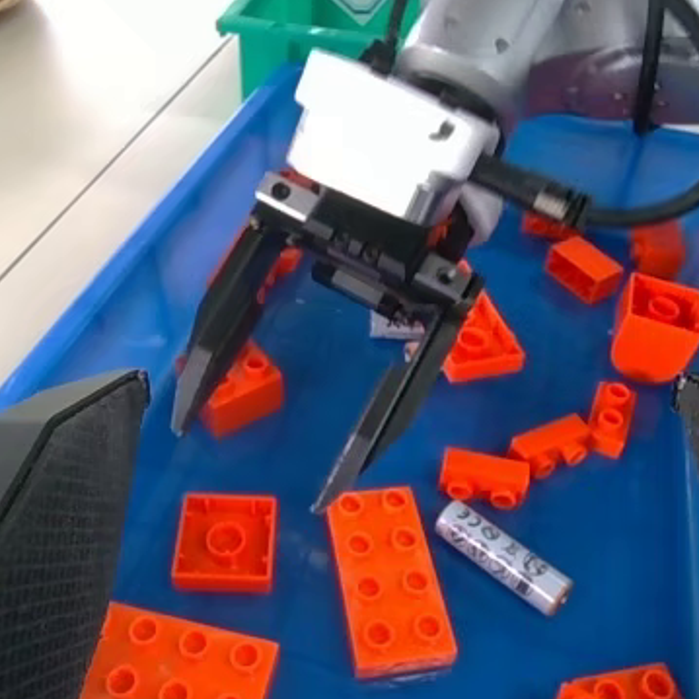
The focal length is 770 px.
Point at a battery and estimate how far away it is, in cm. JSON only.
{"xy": [526, 573], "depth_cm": 23.9}
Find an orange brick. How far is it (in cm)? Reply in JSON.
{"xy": [388, 579], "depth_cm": 23.6}
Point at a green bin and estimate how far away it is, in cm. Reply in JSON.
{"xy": [306, 2], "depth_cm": 49.4}
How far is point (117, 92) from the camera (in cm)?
48.8
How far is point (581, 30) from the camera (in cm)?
24.2
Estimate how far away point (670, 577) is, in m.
0.251
